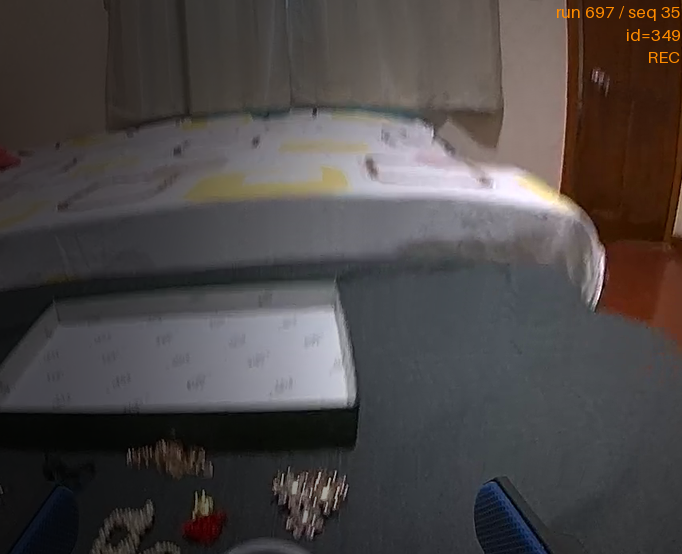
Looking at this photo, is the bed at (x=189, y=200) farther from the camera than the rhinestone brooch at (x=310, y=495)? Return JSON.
{"estimate": true}

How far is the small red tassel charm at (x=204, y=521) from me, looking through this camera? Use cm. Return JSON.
{"estimate_cm": 26}

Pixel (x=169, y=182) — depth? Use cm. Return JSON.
{"estimate_cm": 85}

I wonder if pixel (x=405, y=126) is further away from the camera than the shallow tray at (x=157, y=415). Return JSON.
{"estimate": true}

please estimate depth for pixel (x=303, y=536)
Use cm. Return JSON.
{"estimate_cm": 26}

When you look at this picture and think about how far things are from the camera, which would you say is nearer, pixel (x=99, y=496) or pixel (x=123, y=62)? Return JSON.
{"estimate": "pixel (x=99, y=496)"}

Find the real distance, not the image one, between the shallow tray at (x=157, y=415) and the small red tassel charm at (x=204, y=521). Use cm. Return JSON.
{"estimate_cm": 9}

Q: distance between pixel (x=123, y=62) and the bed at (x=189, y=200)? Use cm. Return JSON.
{"estimate_cm": 151}

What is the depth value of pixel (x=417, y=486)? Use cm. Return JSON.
{"estimate_cm": 30}

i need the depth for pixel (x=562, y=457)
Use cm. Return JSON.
{"estimate_cm": 31}

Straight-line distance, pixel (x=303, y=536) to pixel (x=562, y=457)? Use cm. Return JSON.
{"estimate_cm": 20}

